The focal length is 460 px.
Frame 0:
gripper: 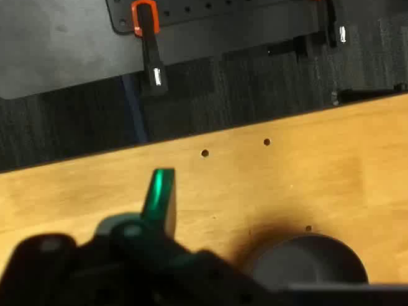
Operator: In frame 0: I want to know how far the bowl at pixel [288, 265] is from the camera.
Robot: 60.1 cm
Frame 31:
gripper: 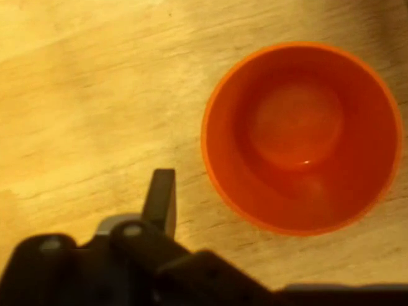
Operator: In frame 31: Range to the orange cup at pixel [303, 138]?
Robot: 26.4 cm
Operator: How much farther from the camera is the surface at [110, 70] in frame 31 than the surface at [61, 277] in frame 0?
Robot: 18.5 cm
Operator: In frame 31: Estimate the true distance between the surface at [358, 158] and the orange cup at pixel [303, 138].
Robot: 4.0 cm
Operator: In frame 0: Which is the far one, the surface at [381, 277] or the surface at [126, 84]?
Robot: the surface at [126, 84]
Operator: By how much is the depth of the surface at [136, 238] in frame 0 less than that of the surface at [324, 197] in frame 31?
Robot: 12.0 cm
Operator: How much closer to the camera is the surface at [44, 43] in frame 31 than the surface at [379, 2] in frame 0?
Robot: 37.8 cm
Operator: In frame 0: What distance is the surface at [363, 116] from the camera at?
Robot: 59.4 cm
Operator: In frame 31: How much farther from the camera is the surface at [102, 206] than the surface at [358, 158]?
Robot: 6.6 cm
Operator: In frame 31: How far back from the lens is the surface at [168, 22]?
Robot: 27.2 cm
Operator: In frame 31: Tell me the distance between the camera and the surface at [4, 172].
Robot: 30.8 cm
